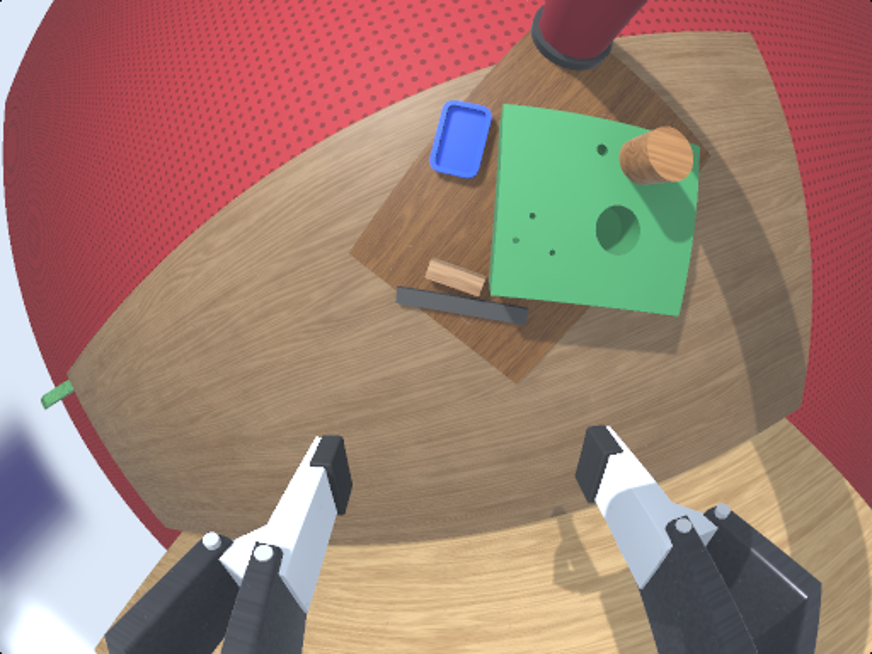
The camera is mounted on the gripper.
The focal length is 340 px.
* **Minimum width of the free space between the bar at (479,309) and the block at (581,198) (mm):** 24 mm
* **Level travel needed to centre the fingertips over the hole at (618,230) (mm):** 144 mm
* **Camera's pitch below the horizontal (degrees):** 69 deg
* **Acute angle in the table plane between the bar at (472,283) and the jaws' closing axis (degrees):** 19 deg
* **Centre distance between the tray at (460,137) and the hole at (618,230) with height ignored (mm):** 167 mm
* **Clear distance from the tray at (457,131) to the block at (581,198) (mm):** 9 mm
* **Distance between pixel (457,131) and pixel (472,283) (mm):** 162 mm
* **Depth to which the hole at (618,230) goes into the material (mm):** 45 mm
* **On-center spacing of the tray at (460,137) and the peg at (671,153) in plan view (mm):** 165 mm
